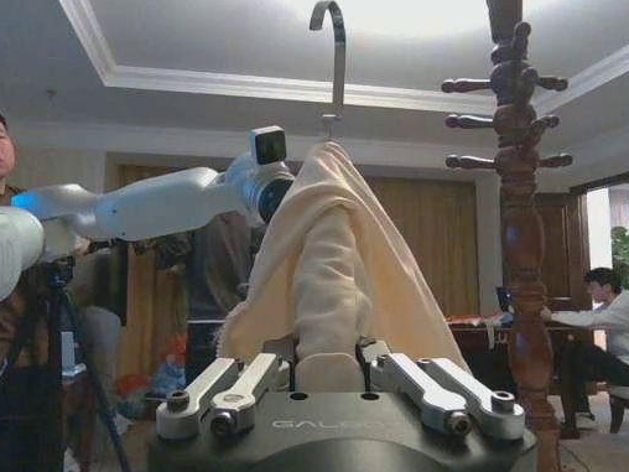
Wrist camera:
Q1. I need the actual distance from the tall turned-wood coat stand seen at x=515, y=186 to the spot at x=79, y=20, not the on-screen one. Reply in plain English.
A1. 268 centimeters or so.

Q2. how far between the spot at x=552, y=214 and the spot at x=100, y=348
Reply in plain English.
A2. My estimate is 442 centimeters.

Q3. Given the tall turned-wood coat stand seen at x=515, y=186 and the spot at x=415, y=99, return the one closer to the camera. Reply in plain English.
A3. The tall turned-wood coat stand seen at x=515, y=186 is nearer.

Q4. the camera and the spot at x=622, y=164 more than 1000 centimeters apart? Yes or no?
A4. no

